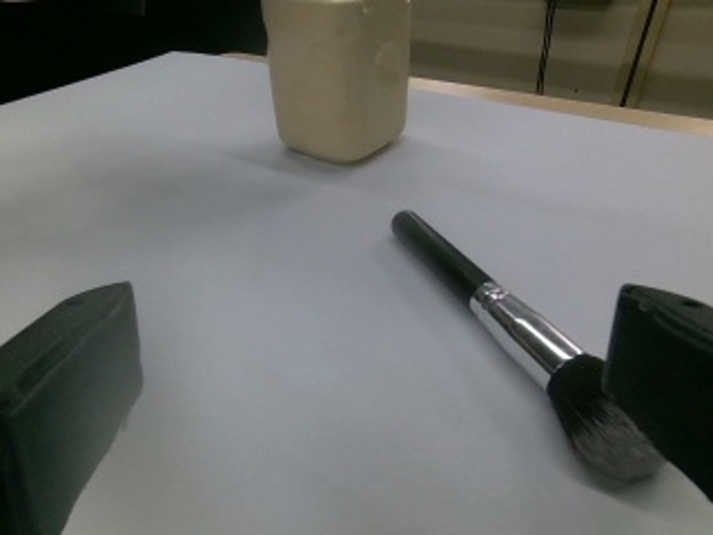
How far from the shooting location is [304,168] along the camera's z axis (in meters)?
0.352

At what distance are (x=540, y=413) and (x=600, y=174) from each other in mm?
210

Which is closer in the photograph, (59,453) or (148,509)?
(59,453)

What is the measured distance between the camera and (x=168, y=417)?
0.183 meters

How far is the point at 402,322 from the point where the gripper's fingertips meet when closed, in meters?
0.113

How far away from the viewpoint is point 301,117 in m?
0.341

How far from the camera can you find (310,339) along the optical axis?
0.703 ft

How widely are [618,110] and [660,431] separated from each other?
479 mm

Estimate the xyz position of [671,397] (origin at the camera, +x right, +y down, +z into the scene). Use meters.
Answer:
(0.051, 0.021, 0.081)

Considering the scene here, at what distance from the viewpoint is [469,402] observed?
186 millimetres

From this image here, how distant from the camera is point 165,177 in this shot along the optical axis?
348mm

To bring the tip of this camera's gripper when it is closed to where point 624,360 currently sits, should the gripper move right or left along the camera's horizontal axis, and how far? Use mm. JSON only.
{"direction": "right", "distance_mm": 47}

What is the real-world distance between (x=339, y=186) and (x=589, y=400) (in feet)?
0.699

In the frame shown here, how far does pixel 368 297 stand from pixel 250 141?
0.219 meters

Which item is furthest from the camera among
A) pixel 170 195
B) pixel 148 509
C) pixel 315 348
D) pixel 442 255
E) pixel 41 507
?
pixel 170 195

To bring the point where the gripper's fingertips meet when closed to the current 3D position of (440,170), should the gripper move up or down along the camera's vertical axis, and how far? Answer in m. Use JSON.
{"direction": "up", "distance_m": 0.074}

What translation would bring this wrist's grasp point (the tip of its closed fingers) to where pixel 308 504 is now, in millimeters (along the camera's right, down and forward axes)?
(-17, 70, 43)

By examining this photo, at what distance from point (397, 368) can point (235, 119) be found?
32.3 centimetres

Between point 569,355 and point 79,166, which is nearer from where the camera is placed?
point 569,355

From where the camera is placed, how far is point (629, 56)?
1.309m

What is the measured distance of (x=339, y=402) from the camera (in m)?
0.187

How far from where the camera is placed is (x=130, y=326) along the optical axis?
0.265 ft

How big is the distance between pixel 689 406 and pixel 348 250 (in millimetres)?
201

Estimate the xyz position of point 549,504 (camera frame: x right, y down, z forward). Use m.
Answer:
(0.060, 0.074, 0.155)

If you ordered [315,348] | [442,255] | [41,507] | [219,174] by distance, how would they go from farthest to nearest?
[219,174], [442,255], [315,348], [41,507]

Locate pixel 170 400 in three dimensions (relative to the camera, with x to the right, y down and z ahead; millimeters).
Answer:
(-75, 53, 190)
